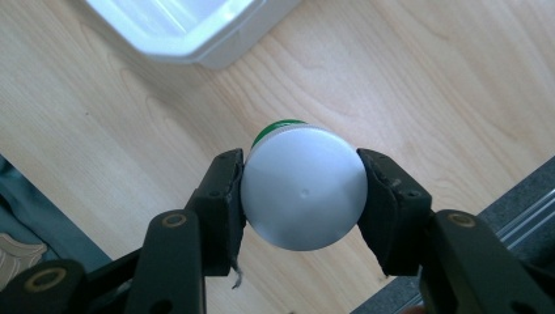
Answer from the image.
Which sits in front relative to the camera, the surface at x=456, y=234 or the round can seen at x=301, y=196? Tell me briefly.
It looks like the surface at x=456, y=234 is nearer.
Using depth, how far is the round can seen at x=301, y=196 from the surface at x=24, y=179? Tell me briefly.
I'd say 0.378 meters.
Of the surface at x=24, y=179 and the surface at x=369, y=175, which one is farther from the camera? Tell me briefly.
The farther one is the surface at x=24, y=179.
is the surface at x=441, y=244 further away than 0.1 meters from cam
No
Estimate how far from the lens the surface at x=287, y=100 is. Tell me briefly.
Approximately 0.241 meters.
